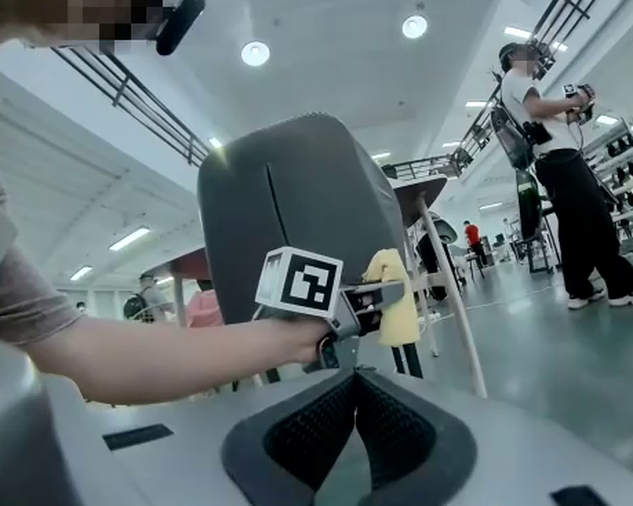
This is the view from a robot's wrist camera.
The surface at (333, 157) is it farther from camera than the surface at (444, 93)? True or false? False.
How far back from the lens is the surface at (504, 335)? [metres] About 0.885 m from the camera.
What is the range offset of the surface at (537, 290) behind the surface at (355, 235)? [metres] Around 0.971 m, I think.
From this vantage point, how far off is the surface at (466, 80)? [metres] I'd say 4.539 m.
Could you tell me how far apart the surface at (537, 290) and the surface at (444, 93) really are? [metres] I get 7.188 m.
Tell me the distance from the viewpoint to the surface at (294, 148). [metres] About 0.395 m from the camera.
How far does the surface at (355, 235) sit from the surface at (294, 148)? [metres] ~0.209 m
